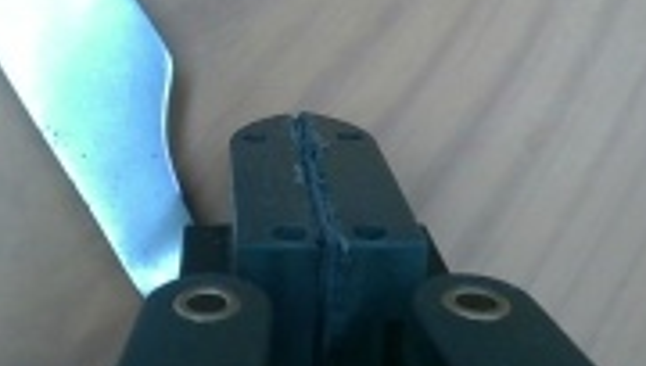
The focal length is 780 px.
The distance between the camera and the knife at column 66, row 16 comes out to 110 mm.
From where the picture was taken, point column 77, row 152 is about 108 mm away.
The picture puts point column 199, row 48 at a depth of 112 mm.
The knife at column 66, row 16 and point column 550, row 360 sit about 80 mm from each other.
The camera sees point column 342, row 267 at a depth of 79 mm.
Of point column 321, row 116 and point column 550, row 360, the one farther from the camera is point column 321, row 116.
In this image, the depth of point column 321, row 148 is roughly 96 mm.
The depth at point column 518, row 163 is 115 mm.
